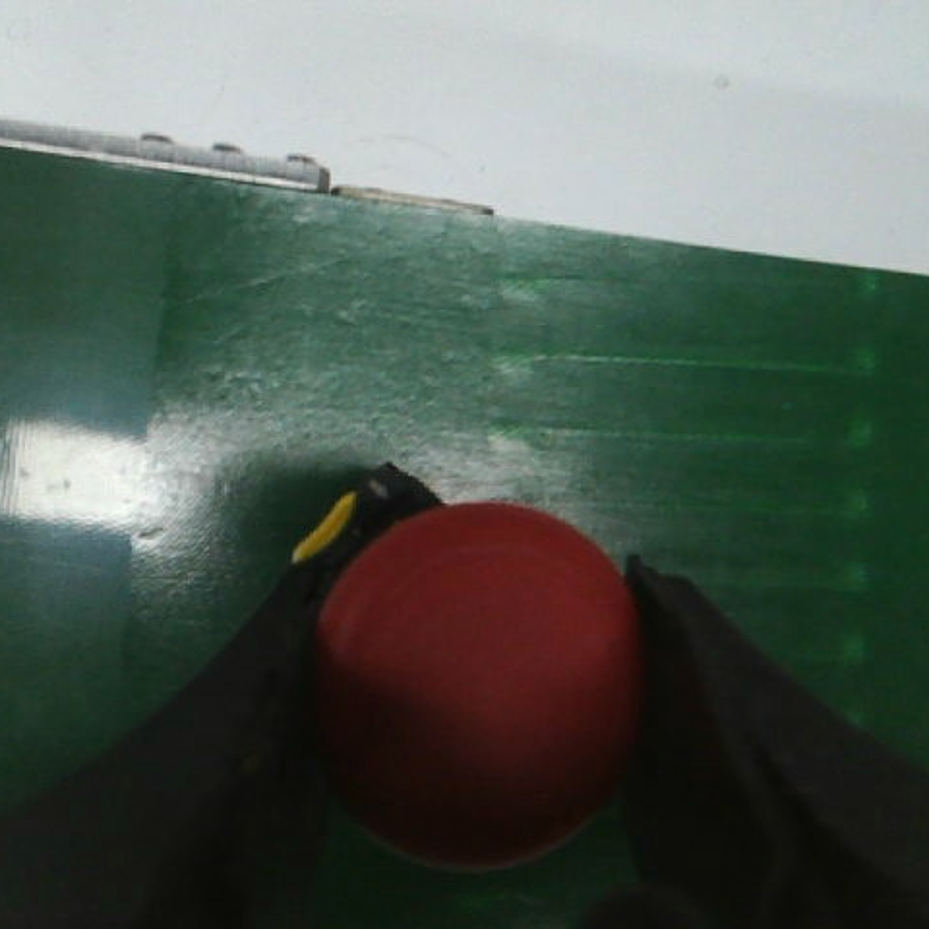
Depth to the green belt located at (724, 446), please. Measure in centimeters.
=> 19.3 centimeters
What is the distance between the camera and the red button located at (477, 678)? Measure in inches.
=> 4.0 inches
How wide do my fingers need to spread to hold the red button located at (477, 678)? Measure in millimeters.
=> 37 millimeters
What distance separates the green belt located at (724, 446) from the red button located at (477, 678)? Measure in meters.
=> 0.106 meters
